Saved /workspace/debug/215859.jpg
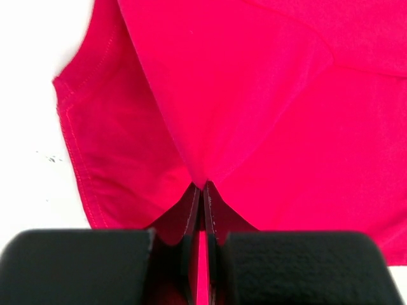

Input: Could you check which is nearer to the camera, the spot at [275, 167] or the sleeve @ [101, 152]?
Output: I'd say the sleeve @ [101, 152].
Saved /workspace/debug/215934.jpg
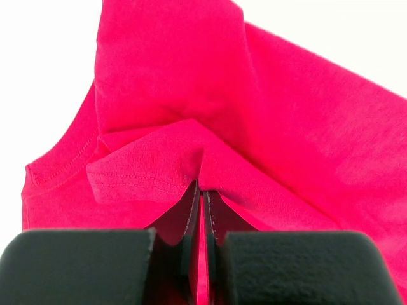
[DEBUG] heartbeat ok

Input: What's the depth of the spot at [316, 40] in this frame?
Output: 0.171 m, roughly.
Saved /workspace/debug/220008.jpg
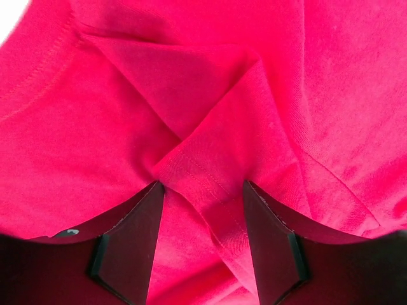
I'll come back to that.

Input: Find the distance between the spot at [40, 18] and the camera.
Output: 0.117 m or so.
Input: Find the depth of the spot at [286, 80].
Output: Roughly 0.136 m from the viewpoint.
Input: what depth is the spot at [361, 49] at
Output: 0.138 m from the camera.
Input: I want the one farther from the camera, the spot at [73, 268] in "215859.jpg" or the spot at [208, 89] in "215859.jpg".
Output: That's the spot at [208, 89] in "215859.jpg".
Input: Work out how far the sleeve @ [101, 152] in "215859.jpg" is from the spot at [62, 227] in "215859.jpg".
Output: Just about 0.068 m.
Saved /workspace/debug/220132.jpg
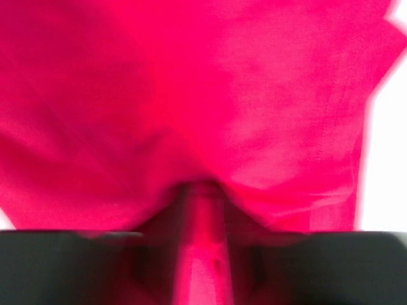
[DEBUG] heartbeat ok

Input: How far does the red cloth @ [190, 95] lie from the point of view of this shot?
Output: It's roughly 0.117 m from the lens.
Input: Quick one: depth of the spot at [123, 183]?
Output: 0.130 m.
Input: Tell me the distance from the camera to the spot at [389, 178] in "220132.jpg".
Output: Depth: 0.179 m.
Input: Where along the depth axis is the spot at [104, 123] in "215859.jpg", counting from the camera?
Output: Its depth is about 0.201 m.
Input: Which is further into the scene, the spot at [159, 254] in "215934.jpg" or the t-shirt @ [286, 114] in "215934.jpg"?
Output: The t-shirt @ [286, 114] in "215934.jpg", I'd say.
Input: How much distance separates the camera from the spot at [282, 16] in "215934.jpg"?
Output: I'd estimate 0.170 m.
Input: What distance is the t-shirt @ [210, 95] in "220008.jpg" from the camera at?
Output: The t-shirt @ [210, 95] in "220008.jpg" sits about 0.137 m away.
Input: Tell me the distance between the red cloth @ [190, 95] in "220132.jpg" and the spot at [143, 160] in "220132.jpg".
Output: It comes to 0.040 m.
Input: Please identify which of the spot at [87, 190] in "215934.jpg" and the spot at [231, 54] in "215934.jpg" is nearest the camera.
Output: Looks like the spot at [231, 54] in "215934.jpg".
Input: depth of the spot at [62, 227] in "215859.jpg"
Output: Looks like 0.200 m.
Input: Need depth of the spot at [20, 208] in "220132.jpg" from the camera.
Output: Maybe 0.123 m.
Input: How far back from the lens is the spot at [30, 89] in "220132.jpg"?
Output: Depth: 0.105 m.
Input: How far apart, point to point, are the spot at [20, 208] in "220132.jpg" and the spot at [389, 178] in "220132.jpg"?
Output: They're about 0.233 m apart.
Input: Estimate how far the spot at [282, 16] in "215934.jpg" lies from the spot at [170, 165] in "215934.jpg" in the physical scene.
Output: Best guess: 0.128 m.
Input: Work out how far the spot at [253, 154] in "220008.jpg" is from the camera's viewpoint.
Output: Approximately 0.144 m.
